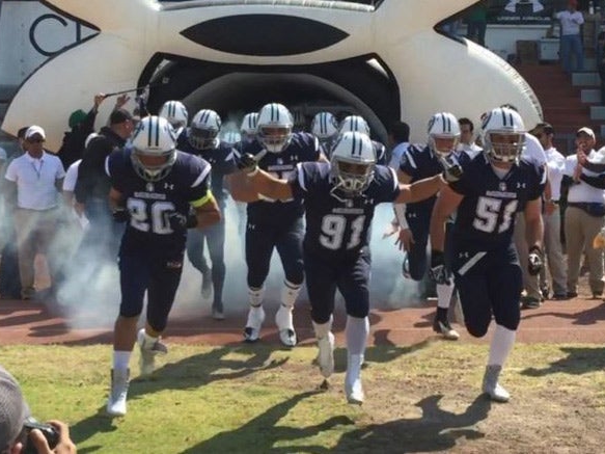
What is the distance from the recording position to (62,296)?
1171 cm

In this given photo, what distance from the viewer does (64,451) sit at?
3038 millimetres

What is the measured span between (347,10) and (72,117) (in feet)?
9.98

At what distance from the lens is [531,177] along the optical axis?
773cm

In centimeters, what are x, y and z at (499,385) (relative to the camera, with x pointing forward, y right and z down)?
(763, 119, 96)

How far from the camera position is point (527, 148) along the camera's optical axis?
10950mm

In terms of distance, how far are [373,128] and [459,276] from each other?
260 inches

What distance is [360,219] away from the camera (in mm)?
7441

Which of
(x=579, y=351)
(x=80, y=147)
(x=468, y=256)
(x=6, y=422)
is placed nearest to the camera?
(x=6, y=422)

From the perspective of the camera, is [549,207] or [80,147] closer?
[549,207]

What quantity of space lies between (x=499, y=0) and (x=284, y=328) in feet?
52.3

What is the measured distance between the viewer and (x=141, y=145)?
713cm

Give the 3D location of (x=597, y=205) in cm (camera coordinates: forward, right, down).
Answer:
(1215, 284, -21)

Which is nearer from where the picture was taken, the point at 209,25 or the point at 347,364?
the point at 347,364

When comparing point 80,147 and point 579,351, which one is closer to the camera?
point 579,351

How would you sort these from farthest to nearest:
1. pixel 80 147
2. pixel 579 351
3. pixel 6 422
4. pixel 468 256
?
pixel 80 147
pixel 579 351
pixel 468 256
pixel 6 422

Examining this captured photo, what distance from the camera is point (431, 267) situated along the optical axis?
8.06 m

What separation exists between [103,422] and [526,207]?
114 inches

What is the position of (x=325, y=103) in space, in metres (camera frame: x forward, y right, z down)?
(16.28, 0.29, -1.59)

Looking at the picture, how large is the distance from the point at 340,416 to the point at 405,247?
238cm

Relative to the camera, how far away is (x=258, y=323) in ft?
31.2

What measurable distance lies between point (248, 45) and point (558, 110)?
932 cm

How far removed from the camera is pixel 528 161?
25.5 feet
